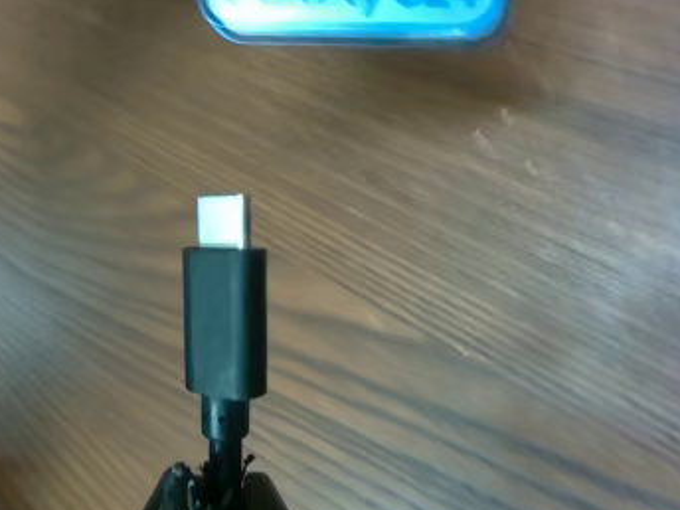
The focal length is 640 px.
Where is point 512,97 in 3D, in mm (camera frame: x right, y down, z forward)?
(57, -53, 230)

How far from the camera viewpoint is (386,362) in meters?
0.239

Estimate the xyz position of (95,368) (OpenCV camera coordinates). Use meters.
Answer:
(-0.122, 0.057, 0.305)

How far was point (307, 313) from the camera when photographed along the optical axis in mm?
256

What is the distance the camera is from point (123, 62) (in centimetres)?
31.8

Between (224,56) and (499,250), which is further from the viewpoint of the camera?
(224,56)

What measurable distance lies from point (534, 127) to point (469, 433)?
10.4cm

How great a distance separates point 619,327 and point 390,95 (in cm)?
11.2

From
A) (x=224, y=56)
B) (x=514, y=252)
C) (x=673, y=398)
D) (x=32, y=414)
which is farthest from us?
(x=32, y=414)

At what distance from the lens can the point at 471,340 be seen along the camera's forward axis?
227 millimetres

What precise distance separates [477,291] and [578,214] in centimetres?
3.9

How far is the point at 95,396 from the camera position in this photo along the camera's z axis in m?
0.303

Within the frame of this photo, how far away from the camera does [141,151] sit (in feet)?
1.003

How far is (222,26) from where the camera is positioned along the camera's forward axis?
16.9 centimetres

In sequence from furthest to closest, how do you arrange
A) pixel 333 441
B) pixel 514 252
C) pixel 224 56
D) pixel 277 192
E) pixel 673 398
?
pixel 224 56 → pixel 277 192 → pixel 333 441 → pixel 514 252 → pixel 673 398

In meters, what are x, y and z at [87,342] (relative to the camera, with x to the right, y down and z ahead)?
(-0.128, 0.045, 0.309)

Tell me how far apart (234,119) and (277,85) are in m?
0.025

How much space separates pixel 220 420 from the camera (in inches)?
3.33

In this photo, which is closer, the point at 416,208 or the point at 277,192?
the point at 416,208

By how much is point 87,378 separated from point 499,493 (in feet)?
0.654

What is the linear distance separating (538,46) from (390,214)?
7.4 centimetres

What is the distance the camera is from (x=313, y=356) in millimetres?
252

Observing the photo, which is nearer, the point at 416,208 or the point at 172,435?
the point at 416,208
